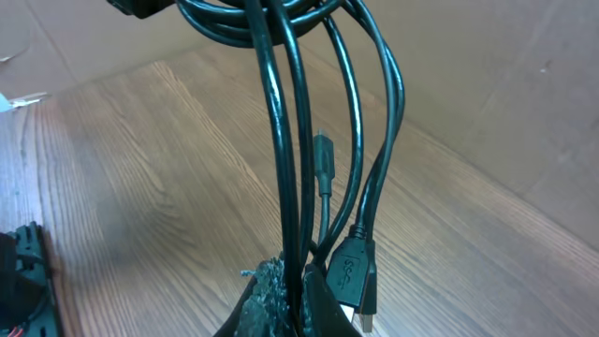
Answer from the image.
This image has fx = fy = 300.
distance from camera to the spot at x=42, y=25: 26.7 inches.
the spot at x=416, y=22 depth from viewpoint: 23.5 inches.
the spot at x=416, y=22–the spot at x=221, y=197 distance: 20.1 inches.
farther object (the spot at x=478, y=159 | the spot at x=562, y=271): The spot at x=478, y=159.
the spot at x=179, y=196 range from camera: 22.5 inches.
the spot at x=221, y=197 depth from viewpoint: 22.5 inches.
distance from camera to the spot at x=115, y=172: 23.9 inches.
